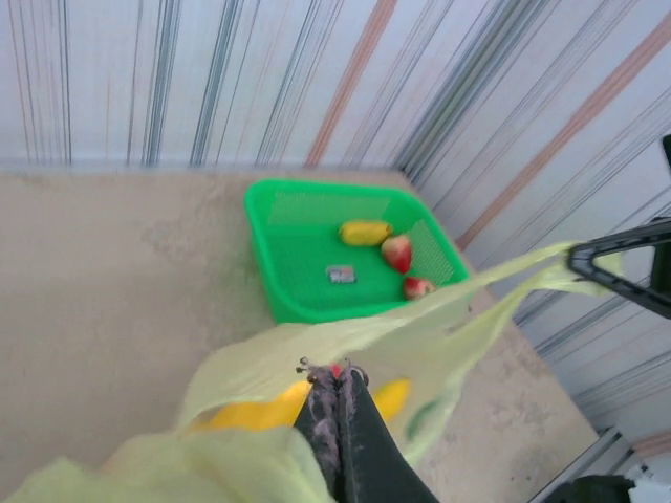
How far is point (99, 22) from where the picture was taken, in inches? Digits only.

21.2

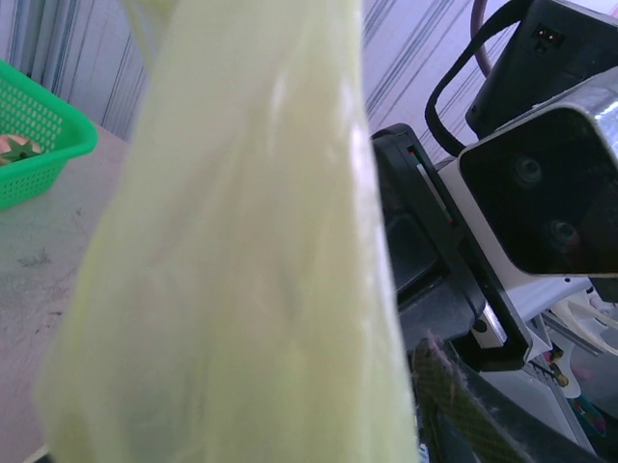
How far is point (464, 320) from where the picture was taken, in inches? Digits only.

4.8

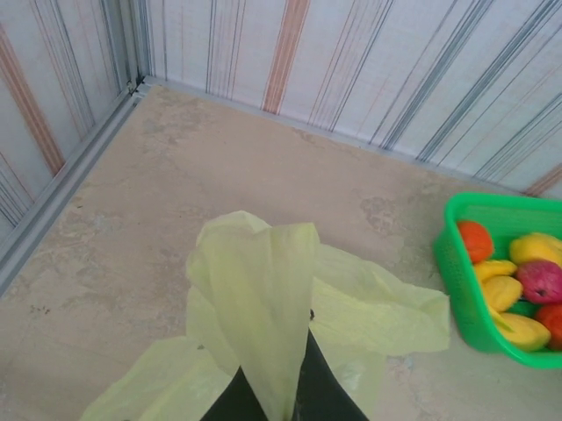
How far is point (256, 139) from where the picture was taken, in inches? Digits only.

25.9

